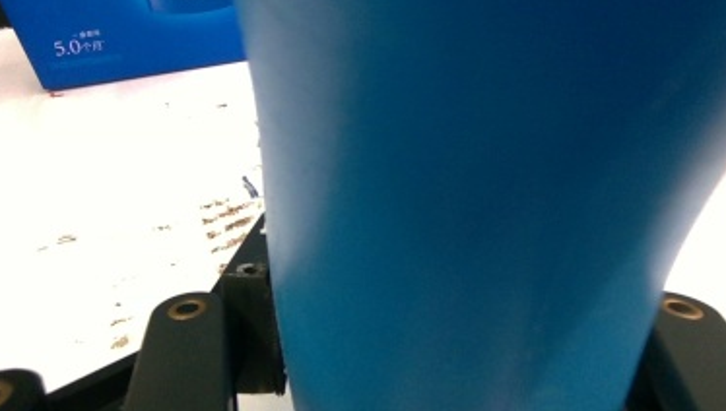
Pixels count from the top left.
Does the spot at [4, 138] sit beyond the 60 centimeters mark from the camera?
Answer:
No
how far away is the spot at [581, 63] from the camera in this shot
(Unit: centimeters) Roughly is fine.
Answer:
About 4 centimeters
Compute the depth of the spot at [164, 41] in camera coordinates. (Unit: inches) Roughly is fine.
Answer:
About 13 inches
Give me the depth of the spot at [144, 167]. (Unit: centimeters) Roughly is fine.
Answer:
About 24 centimeters
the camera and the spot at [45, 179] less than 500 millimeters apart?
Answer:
Yes
